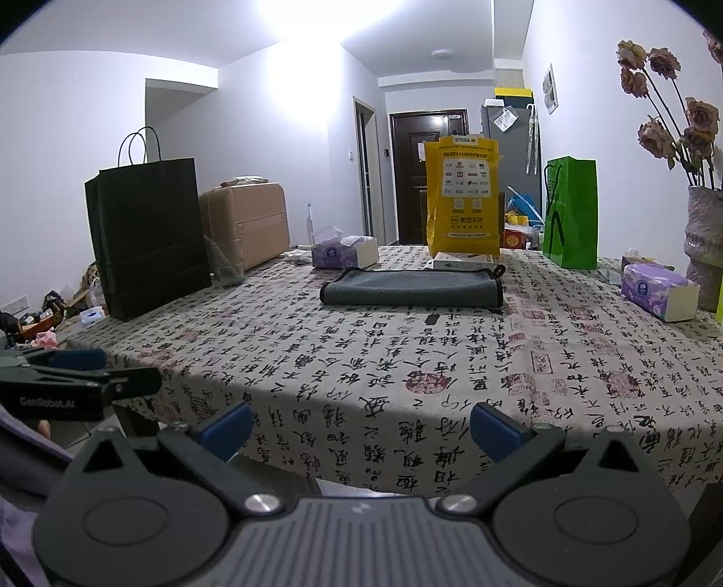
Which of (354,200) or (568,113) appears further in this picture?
(354,200)

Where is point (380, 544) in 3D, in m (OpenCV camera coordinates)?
(0.003, 0.035, 0.046)

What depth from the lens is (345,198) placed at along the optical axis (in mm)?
3334

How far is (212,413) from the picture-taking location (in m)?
0.368

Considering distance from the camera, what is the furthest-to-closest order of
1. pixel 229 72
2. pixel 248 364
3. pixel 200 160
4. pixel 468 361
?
pixel 200 160 > pixel 229 72 > pixel 248 364 > pixel 468 361

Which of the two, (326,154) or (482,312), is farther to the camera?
(326,154)

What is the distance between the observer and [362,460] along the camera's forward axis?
1.005 feet

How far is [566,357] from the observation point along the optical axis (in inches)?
12.89

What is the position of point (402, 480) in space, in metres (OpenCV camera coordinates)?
(0.039, 0.145, 0.294)

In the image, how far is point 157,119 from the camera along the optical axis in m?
3.143

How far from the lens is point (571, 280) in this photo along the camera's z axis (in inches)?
23.26

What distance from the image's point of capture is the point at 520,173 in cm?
272.9

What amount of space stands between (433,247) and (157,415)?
698mm

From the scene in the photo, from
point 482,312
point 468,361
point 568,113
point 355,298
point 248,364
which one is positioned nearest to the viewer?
point 468,361

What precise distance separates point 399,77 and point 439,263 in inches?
184.06

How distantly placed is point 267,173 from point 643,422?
11.698 feet

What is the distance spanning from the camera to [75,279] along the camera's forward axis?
6.353ft

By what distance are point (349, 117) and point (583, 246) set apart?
11.101 ft

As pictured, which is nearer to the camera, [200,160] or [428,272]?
[428,272]

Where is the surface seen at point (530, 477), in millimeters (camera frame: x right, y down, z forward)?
(39, 35, 66)

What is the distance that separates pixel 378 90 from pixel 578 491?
5224mm

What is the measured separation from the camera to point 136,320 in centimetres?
57.7

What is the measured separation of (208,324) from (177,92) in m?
3.846
